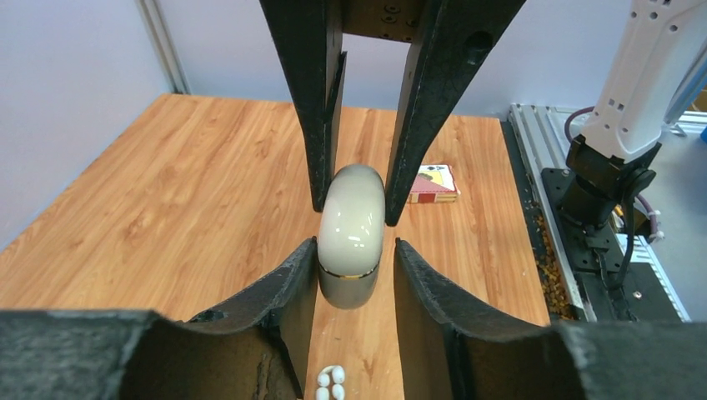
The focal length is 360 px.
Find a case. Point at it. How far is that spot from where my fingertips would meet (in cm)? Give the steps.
Where the fingertips would meet: pixel (356, 245), depth ~ 14.9 cm
Case: pixel (353, 233), depth ~ 11.9 cm
Ahead = object depth - fingertip depth = 11.9 - 14.9 = -3.0 cm
Right of the fingertips ~ -0.1 cm
Down from the fingertips ~ -0.7 cm
Distance = sqrt(ahead**2 + right**2 + down**2) = sqrt((-3.0)**2 + (-0.1)**2 + (-0.7)**2) = 3.1 cm
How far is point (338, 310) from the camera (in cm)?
42.3
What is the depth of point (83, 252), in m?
0.48
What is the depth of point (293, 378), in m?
0.09
